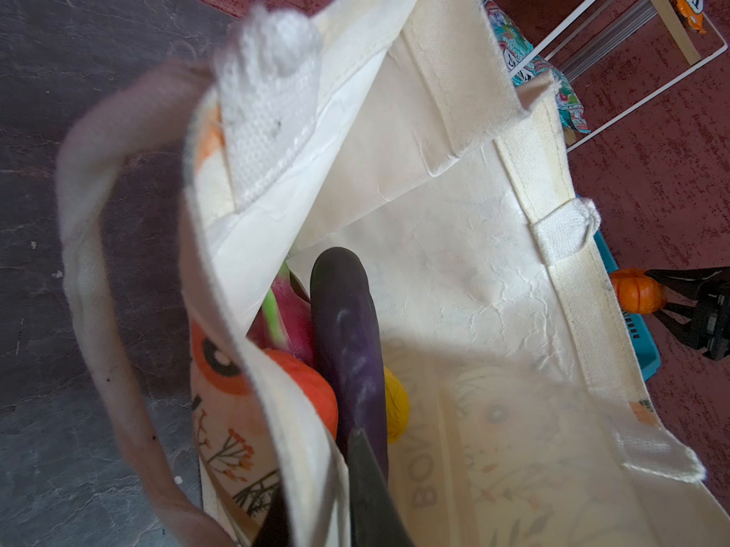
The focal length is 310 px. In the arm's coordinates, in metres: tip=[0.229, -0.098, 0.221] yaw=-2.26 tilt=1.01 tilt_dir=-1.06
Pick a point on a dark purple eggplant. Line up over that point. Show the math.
Dark purple eggplant: pixel (349, 363)
Spot straight below the gripper: (329, 449)
Gap right in the picture ≈ 0.064 m
Gap up in the picture ≈ 0.042 m
Picture right, in the arm's axes = (cos(yaw), sin(yaw)) = (cos(-2.26), sin(-2.26)) = (-0.636, -0.772)
Picture up, in the arm's axes = (-sin(yaw), cos(yaw)) = (0.772, -0.636)
Move = gap right × picture right + gap up × picture up = 0.064 × (-0.636, -0.772) + 0.042 × (0.772, -0.636) = (-0.008, -0.076) m
Target = tip + move = (0.229, -0.098) + (-0.008, -0.076) = (0.221, -0.174) m
Distance to move = √((-0.008)² + (-0.076)²) = 0.076 m
Already lined up (within 0.02 m)? 0.076 ≥ 0.02, so no
